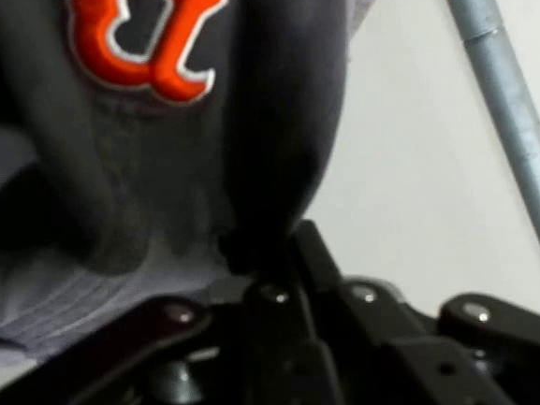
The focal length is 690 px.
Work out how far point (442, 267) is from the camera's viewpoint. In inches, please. 28.8 in.
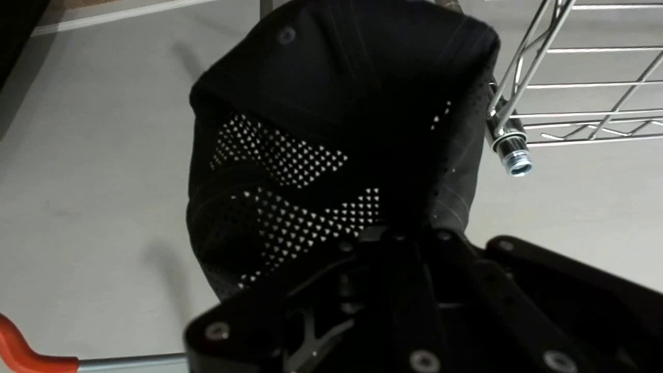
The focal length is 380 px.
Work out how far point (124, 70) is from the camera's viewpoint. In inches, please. 38.2 in.
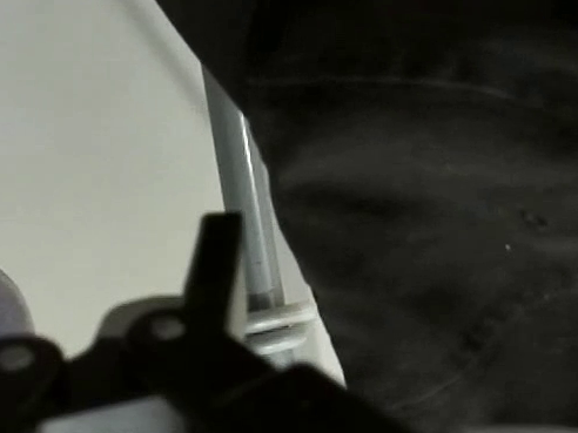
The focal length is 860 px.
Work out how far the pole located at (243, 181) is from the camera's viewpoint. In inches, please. 21.2 in.
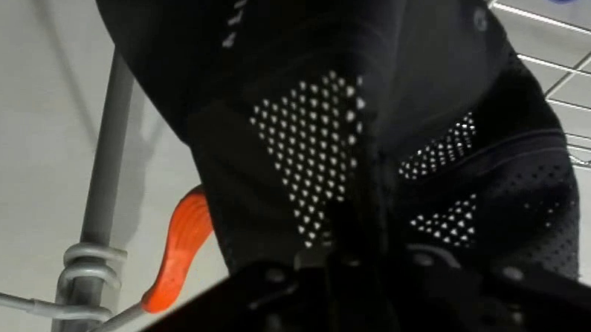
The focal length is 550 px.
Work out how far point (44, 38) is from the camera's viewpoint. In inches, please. 32.1 in.
